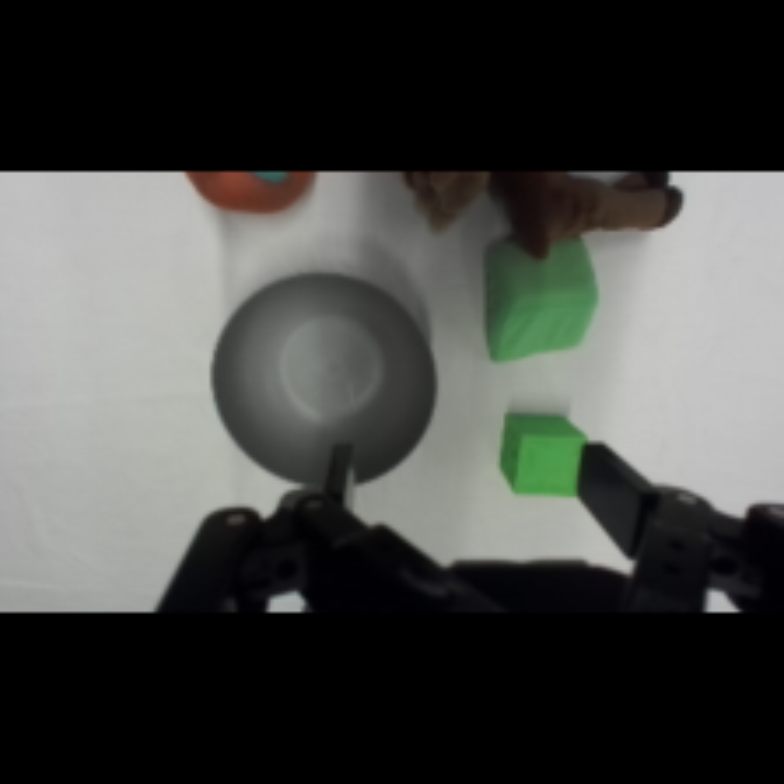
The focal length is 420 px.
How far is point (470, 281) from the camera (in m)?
0.365
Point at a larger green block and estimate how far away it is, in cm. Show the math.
Pixel: (547, 306)
Opposite edges: (489, 303), (598, 298)
Size in pixels = √((598 − 489)² + (303 − 298)²) = 109 px
Real size ≈ 8.1 cm
Distance from the camera = focal length × real size / size in pixels = 420 × 8.1 / 109 = 31.2 cm
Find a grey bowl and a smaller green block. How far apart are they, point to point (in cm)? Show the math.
Grey bowl: at (309, 365), depth ≈ 38.3 cm
Smaller green block: at (544, 456), depth ≈ 35.8 cm
Offset across the image ≈ 21.8 cm
Depth offset = 38.3 − 35.8 = 2.5 cm
Straight-line distance = √(offset across the image² + depth offset²) = √(21.8² + 2.5²) = 21.9 cm
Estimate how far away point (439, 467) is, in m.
0.414
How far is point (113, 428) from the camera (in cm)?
40.4
